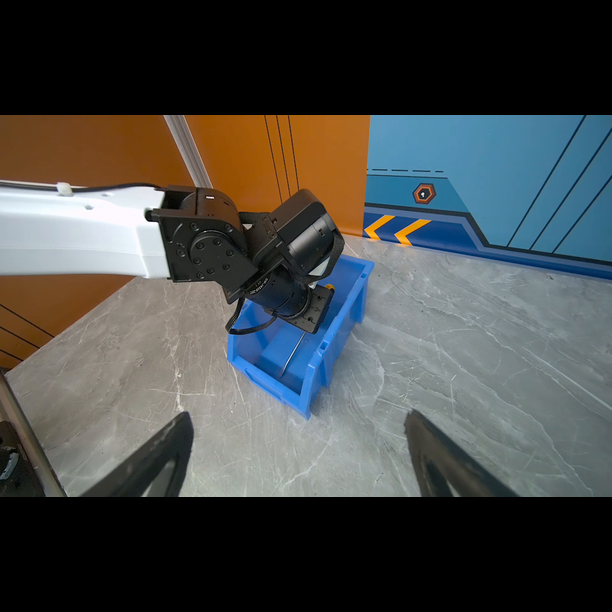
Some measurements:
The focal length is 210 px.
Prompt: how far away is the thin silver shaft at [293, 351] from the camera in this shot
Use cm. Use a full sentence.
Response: The thin silver shaft at [293, 351] sits 39.9 centimetres from the camera.

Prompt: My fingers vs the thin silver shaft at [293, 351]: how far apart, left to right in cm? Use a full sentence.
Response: Centering the tool tip on the thin silver shaft at [293, 351] calls for a sideways translation of 0.7 centimetres left.

